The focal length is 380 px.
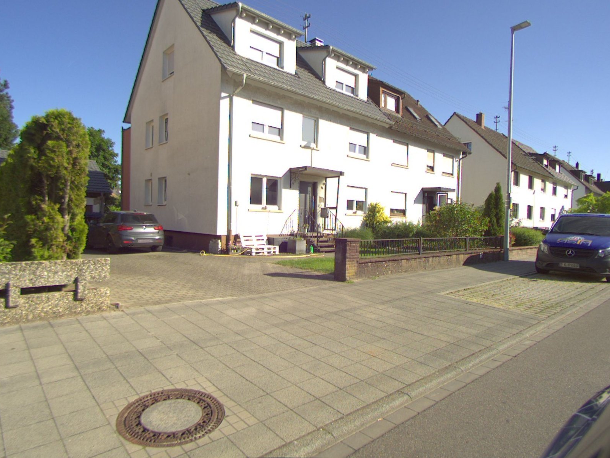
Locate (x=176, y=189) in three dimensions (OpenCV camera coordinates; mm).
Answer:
(-5321, -1579, 15351)

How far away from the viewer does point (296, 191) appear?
15482 mm

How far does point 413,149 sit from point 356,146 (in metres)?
4.92

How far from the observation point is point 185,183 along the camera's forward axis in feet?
48.5

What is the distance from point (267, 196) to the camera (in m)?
16.1

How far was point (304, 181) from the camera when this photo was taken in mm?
15972

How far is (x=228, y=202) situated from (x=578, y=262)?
10.6m

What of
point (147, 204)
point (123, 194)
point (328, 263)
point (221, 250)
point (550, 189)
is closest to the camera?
point (328, 263)

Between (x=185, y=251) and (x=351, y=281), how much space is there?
7.01 metres

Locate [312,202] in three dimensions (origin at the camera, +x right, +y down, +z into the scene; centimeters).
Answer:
(29, -112, 1639)

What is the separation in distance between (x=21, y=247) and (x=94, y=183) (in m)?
20.4

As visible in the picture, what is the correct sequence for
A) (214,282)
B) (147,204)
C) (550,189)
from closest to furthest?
(214,282) → (147,204) → (550,189)

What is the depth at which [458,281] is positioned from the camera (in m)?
9.17

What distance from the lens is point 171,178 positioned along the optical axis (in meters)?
15.7

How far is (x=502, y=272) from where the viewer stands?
1112cm

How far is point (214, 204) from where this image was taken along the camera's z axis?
13192 mm

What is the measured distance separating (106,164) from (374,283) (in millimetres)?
31297

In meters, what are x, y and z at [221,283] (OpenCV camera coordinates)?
(-1.71, 1.06, 7.60)

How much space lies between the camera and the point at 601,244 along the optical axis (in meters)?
10.6

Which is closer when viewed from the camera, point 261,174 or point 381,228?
point 261,174

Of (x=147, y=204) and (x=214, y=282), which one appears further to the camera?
(x=147, y=204)

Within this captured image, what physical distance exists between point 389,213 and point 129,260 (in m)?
13.7

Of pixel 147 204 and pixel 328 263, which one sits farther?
pixel 147 204
